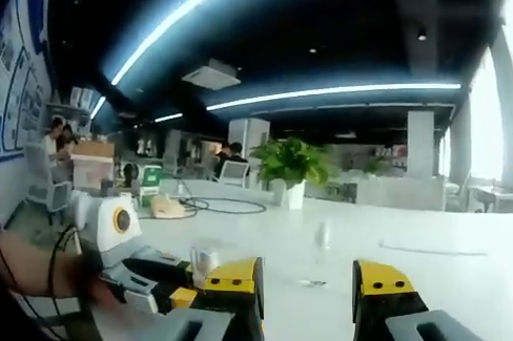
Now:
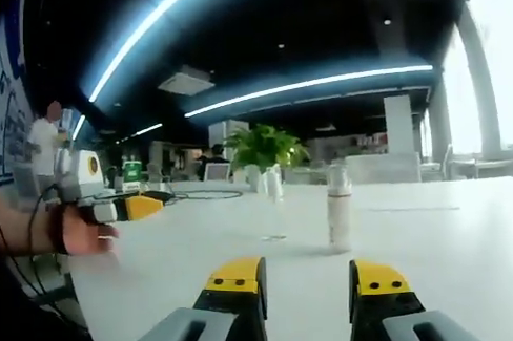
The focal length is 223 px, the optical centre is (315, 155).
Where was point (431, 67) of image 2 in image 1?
[459, 86]
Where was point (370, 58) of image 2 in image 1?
[400, 71]
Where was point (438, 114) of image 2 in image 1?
[460, 134]
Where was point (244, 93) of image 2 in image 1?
[269, 93]
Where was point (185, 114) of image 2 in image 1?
[207, 107]
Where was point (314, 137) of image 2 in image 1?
[333, 143]
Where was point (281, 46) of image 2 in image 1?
[312, 51]
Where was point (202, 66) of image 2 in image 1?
[230, 62]
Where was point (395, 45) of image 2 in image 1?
[426, 61]
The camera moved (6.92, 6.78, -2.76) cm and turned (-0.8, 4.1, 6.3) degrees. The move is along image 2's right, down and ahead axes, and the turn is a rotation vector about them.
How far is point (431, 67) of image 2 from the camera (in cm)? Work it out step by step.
Match in image 1: (459, 86)
Lens distortion: too large to triangulate
Depth by eye ≈ 343.8 cm
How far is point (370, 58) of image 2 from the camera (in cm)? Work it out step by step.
Match in image 1: (400, 71)
Lens distortion: too large to triangulate
Depth by eye ≈ 335.0 cm
